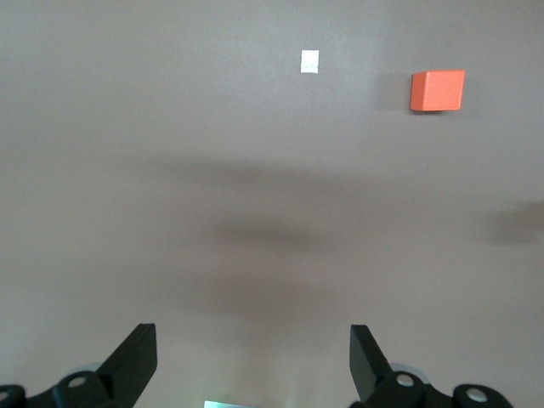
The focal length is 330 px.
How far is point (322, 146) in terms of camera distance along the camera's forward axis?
0.495m

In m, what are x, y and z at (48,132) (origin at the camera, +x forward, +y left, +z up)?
(0.500, 0.346, 0.116)

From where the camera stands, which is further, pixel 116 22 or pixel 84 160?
pixel 84 160

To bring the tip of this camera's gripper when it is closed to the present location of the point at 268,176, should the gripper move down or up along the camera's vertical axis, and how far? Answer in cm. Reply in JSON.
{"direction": "up", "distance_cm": 11.1}

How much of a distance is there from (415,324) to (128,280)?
0.511 metres

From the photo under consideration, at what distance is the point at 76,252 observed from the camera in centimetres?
56.1

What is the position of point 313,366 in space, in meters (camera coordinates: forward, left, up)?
(0.619, -0.073, -0.300)

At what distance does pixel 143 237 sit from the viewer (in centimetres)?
54.8

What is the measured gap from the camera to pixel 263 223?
21.05 inches

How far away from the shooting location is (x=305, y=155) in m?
0.499

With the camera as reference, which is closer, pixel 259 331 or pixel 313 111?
pixel 313 111

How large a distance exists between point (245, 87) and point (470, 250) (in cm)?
44.3

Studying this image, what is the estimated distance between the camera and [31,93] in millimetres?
483

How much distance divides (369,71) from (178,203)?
13.72 inches

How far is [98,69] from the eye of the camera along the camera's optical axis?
0.470 m

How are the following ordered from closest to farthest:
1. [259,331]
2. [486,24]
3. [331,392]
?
[486,24] < [259,331] < [331,392]

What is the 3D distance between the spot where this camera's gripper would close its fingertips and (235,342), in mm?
485

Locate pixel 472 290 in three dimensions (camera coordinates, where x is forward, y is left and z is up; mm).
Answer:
(560, -338, -142)

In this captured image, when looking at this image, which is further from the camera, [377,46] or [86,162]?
[86,162]

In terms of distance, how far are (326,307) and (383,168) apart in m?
0.257

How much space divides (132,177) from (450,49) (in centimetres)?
50.2

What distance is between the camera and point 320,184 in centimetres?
51.2

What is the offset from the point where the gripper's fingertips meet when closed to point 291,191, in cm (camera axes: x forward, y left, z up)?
(35.3, -3.6, 8.7)

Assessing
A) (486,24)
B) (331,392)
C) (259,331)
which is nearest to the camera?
(486,24)

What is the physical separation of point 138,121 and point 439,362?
0.666 m

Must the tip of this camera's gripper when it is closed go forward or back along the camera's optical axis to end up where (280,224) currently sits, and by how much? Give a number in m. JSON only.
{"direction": "forward", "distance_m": 0.370}

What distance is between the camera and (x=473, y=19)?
43.8cm
